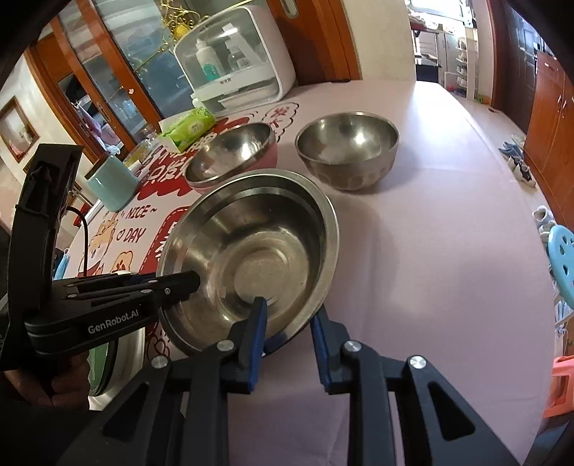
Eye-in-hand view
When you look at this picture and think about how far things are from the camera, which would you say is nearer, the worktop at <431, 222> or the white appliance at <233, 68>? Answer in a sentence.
Out of the worktop at <431, 222> and the white appliance at <233, 68>, closest to the camera is the worktop.

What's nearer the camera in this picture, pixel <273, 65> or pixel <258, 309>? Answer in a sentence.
The nearer to the camera, of pixel <273, 65> and pixel <258, 309>, is pixel <258, 309>.

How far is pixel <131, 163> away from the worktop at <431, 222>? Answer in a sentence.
The Euclidean distance from pixel <131, 163> to the worktop at <431, 222> measures 77.0 cm.

